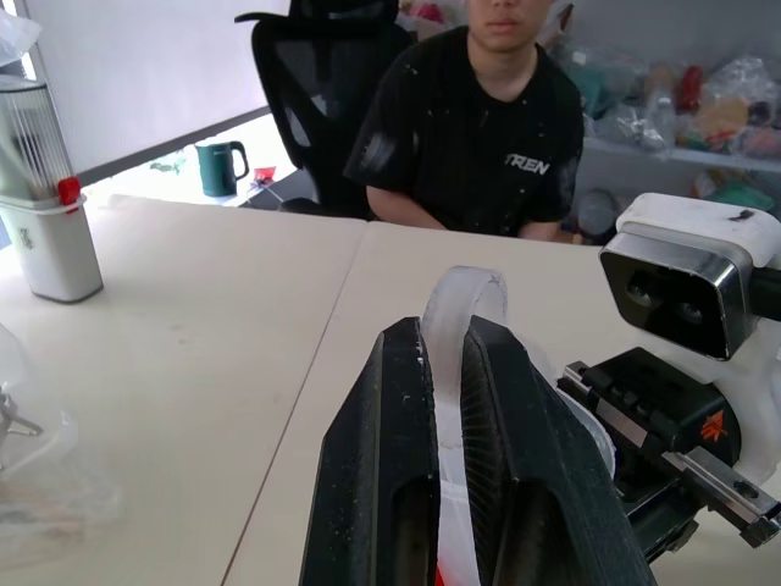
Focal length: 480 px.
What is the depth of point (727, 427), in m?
0.161
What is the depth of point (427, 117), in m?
0.905
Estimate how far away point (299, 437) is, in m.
0.341
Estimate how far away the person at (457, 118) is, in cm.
95.3
